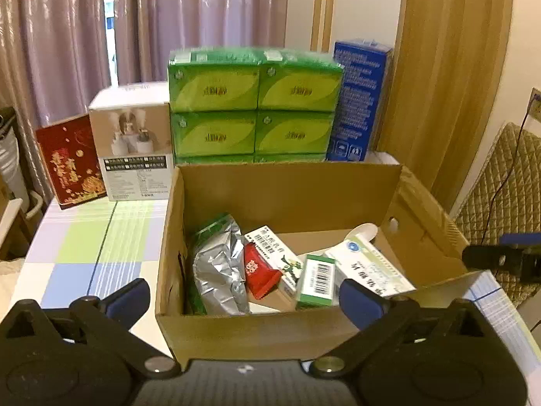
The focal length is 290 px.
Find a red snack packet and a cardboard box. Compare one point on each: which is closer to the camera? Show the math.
Red snack packet: at (262, 278), depth ≈ 36.6 cm
Cardboard box: at (129, 117), depth ≈ 40.5 cm
Comparison: 36.6 < 40.5
Closer: red snack packet
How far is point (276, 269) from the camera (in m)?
0.37
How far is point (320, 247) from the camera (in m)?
0.44
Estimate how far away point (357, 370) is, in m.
0.06
